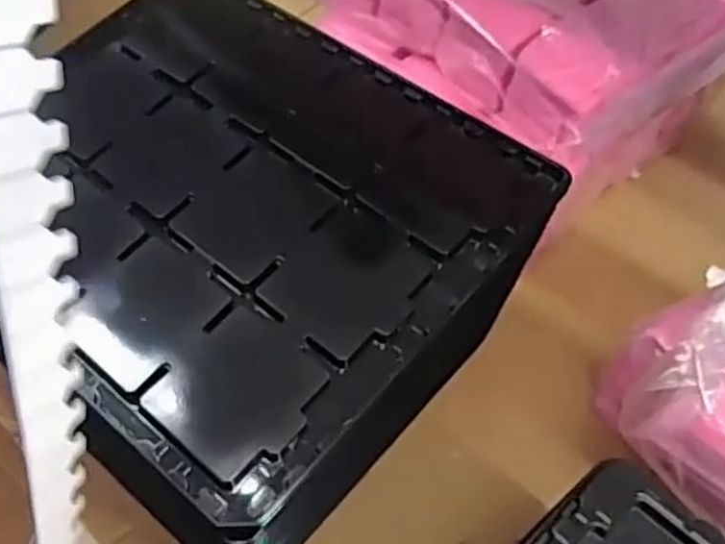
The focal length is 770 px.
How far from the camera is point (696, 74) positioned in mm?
707

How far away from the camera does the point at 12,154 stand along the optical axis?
22.0cm

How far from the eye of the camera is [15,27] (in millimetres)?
204

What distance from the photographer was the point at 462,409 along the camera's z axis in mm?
701

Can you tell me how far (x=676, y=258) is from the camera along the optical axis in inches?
33.00

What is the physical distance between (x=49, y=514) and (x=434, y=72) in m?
0.573

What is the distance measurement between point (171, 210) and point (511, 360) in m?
0.347

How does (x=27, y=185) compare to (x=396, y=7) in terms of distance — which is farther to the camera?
(x=396, y=7)

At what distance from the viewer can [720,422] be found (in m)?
0.540

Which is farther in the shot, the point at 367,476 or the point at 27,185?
the point at 367,476

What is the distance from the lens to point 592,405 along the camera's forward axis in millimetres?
711

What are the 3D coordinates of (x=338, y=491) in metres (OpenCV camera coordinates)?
(-0.024, 0.183, 0.646)

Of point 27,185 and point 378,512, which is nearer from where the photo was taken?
point 27,185

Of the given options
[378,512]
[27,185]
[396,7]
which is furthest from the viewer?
[396,7]

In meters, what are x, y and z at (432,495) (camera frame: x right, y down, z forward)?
(0.052, 0.186, 0.664)

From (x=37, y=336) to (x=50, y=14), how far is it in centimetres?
11.3

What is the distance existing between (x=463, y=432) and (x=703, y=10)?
392 millimetres

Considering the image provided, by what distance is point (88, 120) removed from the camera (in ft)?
1.823

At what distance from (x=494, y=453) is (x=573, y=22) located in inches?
13.89

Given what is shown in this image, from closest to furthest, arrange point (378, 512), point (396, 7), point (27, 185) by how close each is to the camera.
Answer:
point (27, 185), point (378, 512), point (396, 7)

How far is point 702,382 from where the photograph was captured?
55.3 cm

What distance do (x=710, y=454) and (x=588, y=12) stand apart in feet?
1.177

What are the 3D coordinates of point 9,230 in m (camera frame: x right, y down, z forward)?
(-0.114, -0.014, 0.231)
